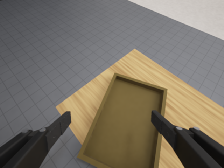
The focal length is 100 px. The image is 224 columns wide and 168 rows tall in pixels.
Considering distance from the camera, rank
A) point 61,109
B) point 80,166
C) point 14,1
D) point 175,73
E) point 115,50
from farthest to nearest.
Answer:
point 14,1, point 115,50, point 175,73, point 61,109, point 80,166

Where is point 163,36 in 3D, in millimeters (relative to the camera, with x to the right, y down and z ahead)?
(169, -157, 333)

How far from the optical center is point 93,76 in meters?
0.251

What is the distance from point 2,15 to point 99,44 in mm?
412

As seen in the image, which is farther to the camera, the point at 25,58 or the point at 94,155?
the point at 25,58

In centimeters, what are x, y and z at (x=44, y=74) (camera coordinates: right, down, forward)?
(-16.8, -2.3, 25.3)

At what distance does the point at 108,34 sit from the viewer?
1.093 ft

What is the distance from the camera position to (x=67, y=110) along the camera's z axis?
209mm

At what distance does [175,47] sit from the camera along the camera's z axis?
0.307m

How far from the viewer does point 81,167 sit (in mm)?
164

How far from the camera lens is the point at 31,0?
0.444 metres

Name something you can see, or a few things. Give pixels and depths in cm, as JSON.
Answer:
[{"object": "tray", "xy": [125, 126], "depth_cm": 19.2}]

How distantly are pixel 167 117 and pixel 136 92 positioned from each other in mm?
80

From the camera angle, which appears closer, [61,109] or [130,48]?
[61,109]

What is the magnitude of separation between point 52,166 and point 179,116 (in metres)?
0.247

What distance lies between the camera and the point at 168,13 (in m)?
2.181

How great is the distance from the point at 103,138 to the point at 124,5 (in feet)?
1.673

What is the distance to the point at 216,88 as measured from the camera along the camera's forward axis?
239mm
